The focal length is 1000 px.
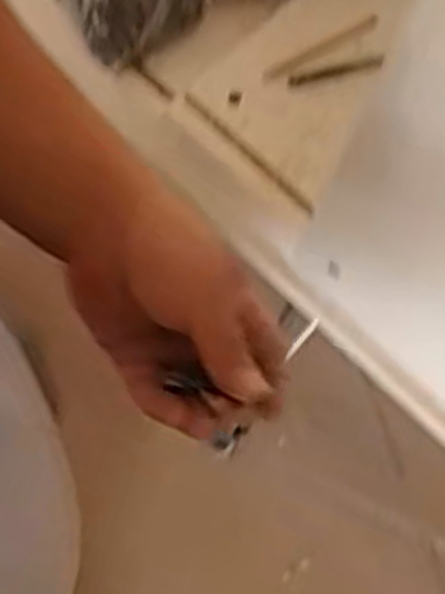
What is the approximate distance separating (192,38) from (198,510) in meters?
0.852

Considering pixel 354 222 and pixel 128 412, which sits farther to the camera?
pixel 128 412

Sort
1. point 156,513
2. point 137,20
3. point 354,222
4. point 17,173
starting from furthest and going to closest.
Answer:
point 156,513 → point 137,20 → point 354,222 → point 17,173

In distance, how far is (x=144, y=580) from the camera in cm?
149.9

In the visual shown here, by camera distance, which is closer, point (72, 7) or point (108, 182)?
point (108, 182)

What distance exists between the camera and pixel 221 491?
1504mm

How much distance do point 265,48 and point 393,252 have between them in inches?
10.63

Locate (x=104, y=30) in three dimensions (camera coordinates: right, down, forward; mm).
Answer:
(-96, -216, 801)

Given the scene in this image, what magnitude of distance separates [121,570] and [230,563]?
16.4 cm

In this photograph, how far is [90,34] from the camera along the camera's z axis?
0.805 metres

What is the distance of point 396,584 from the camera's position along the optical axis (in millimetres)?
1439

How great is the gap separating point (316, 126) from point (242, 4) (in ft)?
0.426

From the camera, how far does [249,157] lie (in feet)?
2.599

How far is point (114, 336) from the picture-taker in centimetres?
54.7

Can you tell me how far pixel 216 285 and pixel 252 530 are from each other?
102.6cm

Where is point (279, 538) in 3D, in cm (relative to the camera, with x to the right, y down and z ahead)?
(8.1, 35.0, 147.9)

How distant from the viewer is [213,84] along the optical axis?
81.0cm

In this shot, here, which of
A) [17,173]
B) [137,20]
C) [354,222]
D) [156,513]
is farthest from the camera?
[156,513]

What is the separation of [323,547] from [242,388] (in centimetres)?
100.7

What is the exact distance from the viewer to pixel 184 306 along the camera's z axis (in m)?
0.521

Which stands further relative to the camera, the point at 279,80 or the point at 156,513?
the point at 156,513

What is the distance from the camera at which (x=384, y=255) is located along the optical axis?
25.62 inches

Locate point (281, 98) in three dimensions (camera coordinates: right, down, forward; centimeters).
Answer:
(4.8, -16.1, 81.6)
